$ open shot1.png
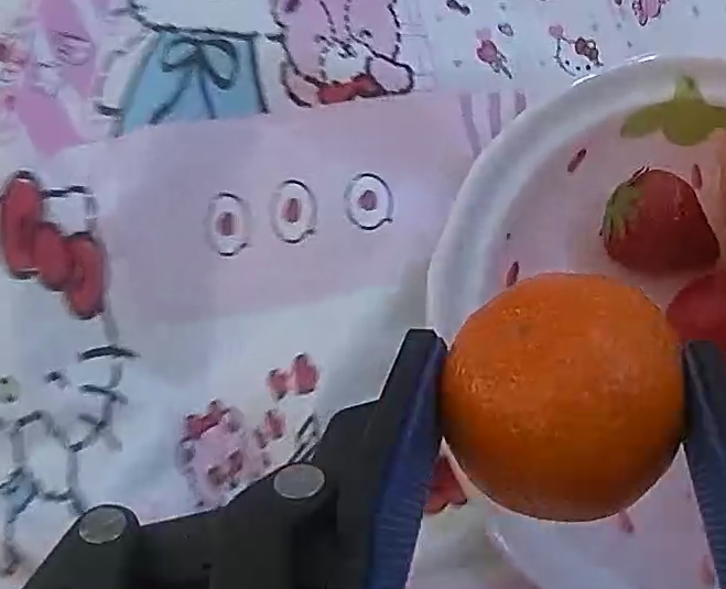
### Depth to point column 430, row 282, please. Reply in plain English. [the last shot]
Point column 430, row 282 lies at roughly 18.4 centimeters from the camera.

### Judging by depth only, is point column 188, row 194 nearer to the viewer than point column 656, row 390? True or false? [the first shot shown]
False.

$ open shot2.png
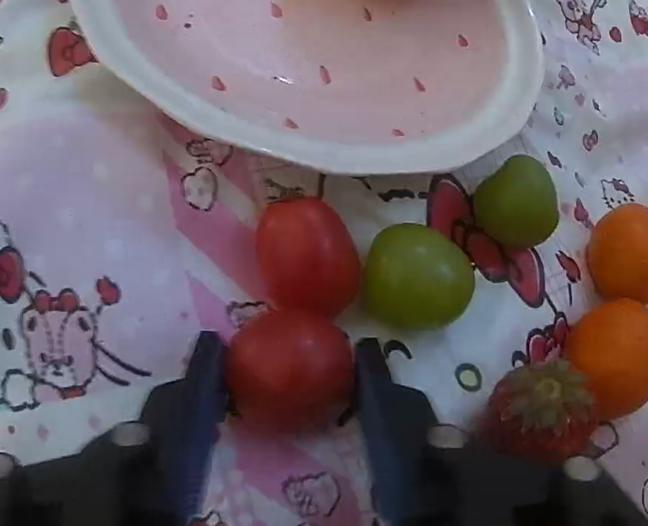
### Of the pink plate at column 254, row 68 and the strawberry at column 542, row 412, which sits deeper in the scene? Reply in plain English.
Between the pink plate at column 254, row 68 and the strawberry at column 542, row 412, the object deeper in the scene is the pink plate.

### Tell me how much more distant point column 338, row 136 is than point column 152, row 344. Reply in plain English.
In this image, point column 338, row 136 is behind point column 152, row 344 by roughly 2.6 centimeters.

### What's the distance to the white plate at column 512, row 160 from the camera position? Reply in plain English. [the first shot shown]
The range from the camera to the white plate at column 512, row 160 is 19.6 centimeters.

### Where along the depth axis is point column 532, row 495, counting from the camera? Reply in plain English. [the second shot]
Point column 532, row 495 sits 6.7 centimeters from the camera.

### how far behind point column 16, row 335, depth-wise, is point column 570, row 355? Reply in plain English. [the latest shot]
The front-to-back separation from point column 16, row 335 back to point column 570, row 355 is 3.4 centimeters.

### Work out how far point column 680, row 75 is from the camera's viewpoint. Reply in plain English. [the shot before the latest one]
The depth at point column 680, row 75 is 20.1 centimeters.

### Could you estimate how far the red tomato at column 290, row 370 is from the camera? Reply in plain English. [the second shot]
The red tomato at column 290, row 370 lies at roughly 10.7 centimeters from the camera.

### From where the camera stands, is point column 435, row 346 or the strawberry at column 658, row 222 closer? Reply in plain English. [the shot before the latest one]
Checking point column 435, row 346 against the strawberry at column 658, row 222, the one with less depth is point column 435, row 346.

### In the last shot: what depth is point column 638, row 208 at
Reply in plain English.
Along the camera's viewing axis, point column 638, row 208 is 15.4 centimeters out.

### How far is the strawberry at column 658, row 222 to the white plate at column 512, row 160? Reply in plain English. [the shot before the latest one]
The distance of the strawberry at column 658, row 222 from the white plate at column 512, row 160 is about 4.8 centimeters.

